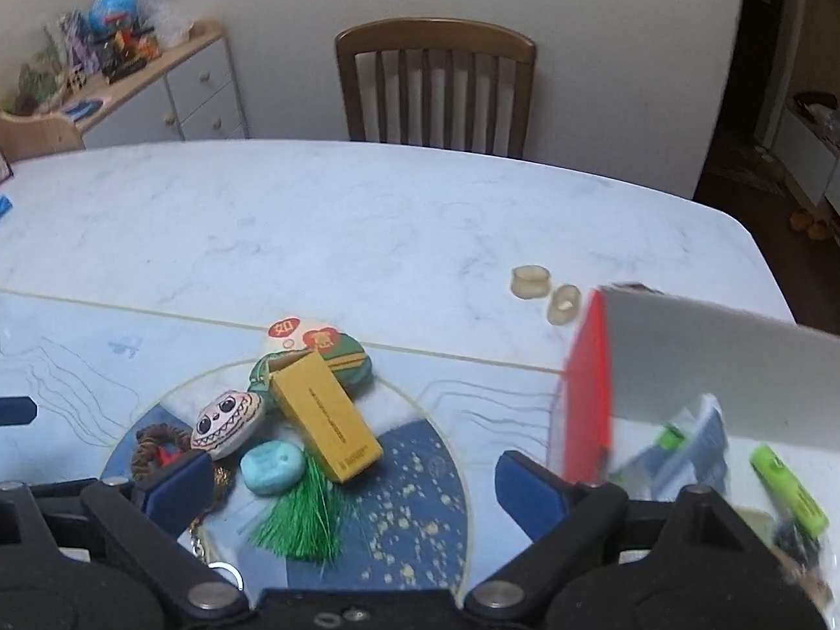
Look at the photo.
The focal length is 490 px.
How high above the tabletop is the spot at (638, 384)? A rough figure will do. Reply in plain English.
It's 42 mm up.
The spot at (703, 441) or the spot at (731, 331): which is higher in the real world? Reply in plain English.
It's the spot at (731, 331).
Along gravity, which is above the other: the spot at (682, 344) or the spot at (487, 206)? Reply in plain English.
It's the spot at (682, 344).
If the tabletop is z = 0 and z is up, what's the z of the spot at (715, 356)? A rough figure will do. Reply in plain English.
It's 78 mm up.
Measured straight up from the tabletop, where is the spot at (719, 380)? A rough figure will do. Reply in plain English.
Its height is 58 mm.
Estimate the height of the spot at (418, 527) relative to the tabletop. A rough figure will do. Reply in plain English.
Its height is 0 mm.
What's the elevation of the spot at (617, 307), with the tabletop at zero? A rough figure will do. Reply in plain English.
It's 101 mm up.
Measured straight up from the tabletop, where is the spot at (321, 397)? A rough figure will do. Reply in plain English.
It's 51 mm up.
